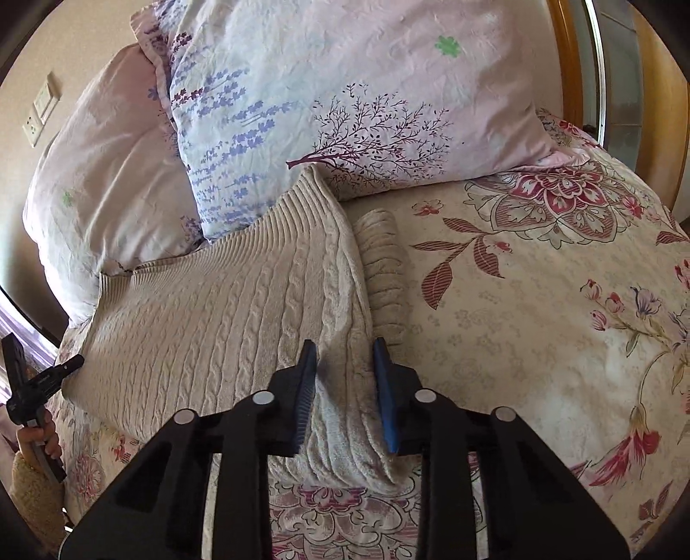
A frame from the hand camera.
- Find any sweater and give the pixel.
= <215, 309>
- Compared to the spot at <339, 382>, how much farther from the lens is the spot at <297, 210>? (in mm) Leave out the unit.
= 104
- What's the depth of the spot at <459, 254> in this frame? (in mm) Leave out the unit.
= 173
